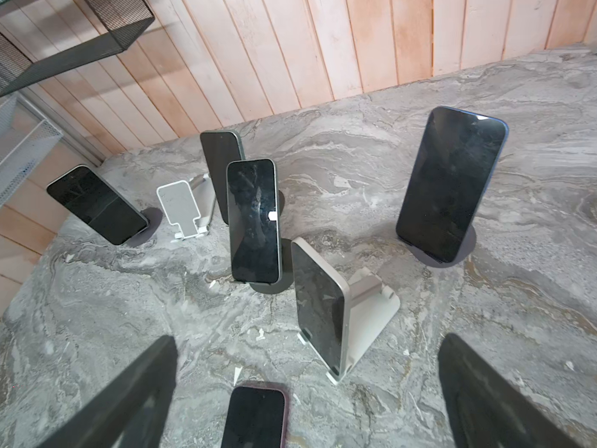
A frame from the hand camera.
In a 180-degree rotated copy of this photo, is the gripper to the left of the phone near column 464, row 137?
No.
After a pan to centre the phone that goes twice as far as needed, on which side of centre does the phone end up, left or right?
Left.
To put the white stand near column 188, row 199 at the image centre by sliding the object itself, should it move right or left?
Right.
